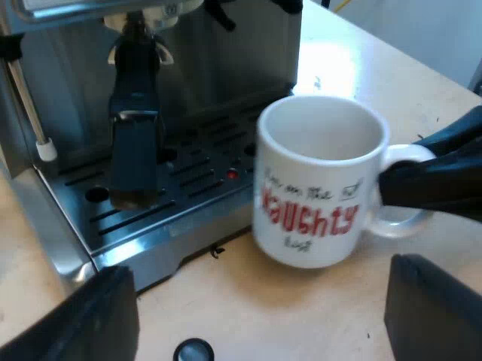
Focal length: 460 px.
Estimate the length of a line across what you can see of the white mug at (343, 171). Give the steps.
True size ≈ 11.8 cm
Edge pixels: (340, 260), (347, 99)
Size in pixels = √((347 − 340)² + (260 − 99)²) = 161 px
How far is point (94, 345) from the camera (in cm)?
9.1
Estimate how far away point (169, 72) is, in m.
0.402
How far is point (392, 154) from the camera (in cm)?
28.9
